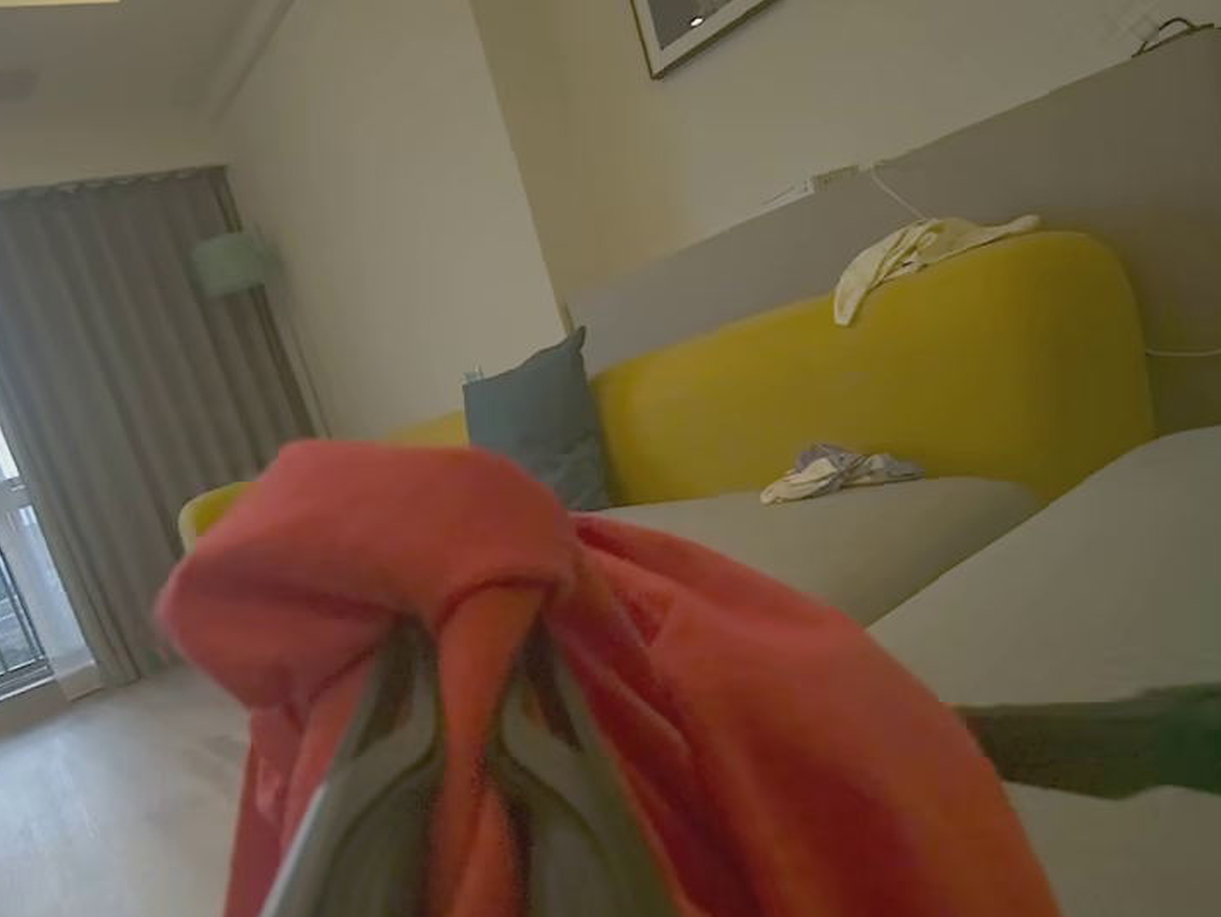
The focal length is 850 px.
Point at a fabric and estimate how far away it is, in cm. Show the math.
Position in the image: (134, 372)
Endpoints: (12, 450), (280, 347)
Size in the image = sqrt((280 - 12)**2 + (450 - 347)**2) = 287 px
Actual size ~ 119.2 cm
Distance from the camera = focal length * actual size / size in the image = 850 * 119.2 / 287 = 353.0 cm
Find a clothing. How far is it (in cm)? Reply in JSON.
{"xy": [831, 467], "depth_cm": 136.0}
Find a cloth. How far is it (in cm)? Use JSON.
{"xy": [922, 243], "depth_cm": 139.9}
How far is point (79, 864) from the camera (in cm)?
178.0
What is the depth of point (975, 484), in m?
1.188
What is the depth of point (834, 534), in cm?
114.3
